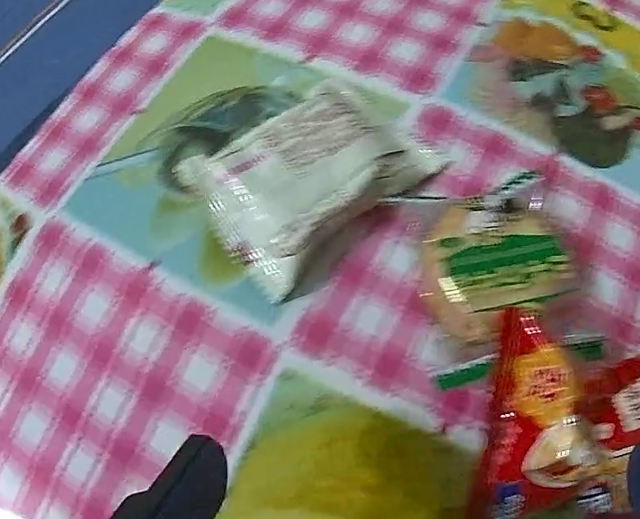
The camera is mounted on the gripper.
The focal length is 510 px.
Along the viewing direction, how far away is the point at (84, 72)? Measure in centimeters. 24.0
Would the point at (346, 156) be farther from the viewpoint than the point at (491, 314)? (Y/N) Y
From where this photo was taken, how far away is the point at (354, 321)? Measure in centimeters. 17.6
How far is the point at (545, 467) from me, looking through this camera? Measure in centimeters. 11.5
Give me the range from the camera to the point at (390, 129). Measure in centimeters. 20.8
